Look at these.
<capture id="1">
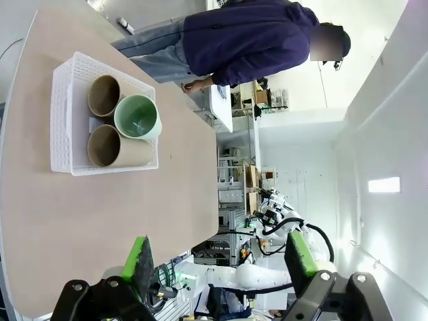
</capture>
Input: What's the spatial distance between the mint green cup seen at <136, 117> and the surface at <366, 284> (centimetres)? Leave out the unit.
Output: 48.2
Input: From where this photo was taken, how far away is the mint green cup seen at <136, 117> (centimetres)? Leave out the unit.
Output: 48.3
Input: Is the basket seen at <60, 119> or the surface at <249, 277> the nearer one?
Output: basket seen at <60, 119>
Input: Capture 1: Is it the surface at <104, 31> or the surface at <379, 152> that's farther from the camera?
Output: surface at <379, 152>
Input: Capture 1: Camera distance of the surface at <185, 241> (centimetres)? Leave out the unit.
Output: 88.7
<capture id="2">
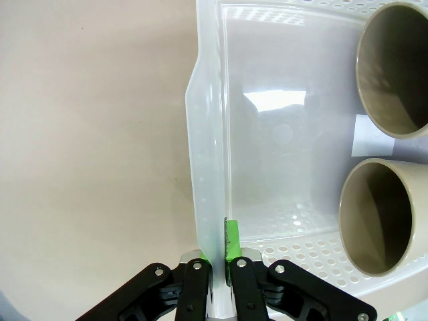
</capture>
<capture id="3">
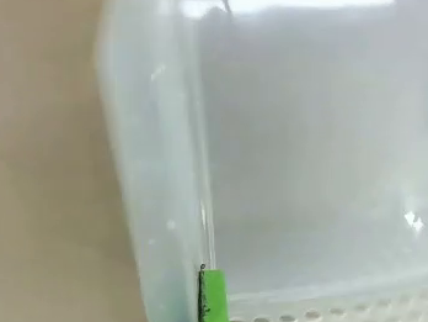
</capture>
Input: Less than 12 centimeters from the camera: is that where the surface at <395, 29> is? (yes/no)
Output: no
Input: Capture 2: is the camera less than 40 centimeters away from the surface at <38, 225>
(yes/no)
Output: yes
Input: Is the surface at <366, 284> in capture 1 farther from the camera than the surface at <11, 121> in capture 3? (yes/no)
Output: no
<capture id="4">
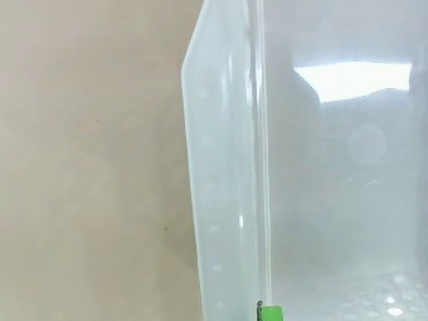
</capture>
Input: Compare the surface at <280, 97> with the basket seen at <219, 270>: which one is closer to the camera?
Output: basket seen at <219, 270>
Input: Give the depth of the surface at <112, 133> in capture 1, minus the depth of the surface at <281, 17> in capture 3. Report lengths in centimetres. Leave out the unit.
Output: 31.9
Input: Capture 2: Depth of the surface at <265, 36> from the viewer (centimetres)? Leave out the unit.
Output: 15.3
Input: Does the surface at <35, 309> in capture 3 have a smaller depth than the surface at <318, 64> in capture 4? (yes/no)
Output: no
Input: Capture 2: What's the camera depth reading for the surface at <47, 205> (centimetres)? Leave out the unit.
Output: 20.4
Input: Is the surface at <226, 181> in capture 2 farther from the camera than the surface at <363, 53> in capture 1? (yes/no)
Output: no
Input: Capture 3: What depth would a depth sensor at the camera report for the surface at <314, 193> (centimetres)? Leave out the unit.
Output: 18.6
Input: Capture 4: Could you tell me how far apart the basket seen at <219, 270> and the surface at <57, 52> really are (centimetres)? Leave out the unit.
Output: 11.7
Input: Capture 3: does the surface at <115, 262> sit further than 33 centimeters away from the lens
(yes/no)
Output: no
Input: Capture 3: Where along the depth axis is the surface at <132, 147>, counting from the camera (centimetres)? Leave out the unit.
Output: 17.2
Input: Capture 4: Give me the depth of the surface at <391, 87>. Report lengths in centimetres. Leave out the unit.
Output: 17.2
